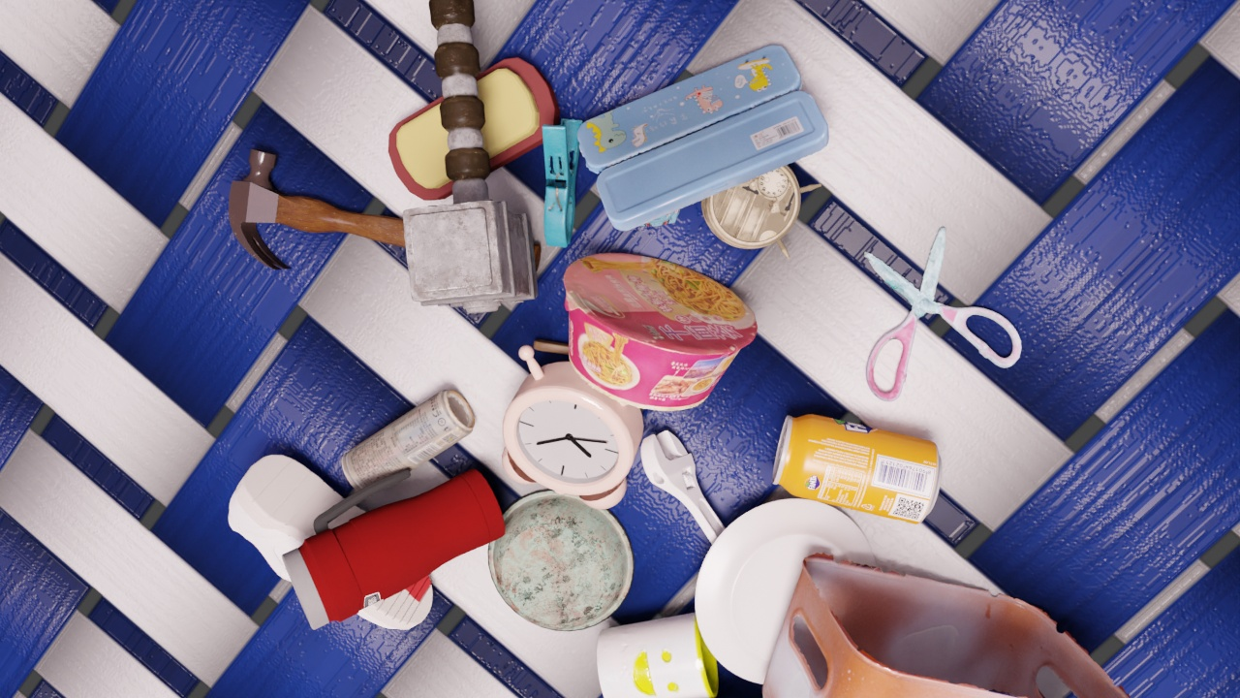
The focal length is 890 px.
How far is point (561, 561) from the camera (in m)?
0.900
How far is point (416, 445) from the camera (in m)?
0.887
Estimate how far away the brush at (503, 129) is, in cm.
85.6
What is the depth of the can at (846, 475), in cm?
83.3
